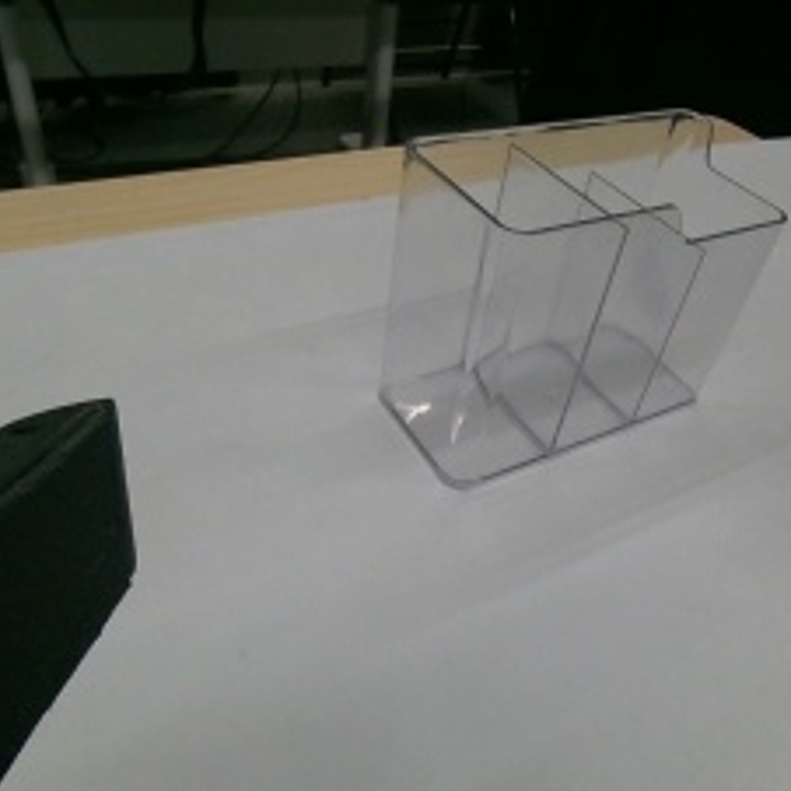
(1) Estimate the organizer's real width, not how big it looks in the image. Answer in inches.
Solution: 5.2
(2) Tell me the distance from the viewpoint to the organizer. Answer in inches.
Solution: 8.4
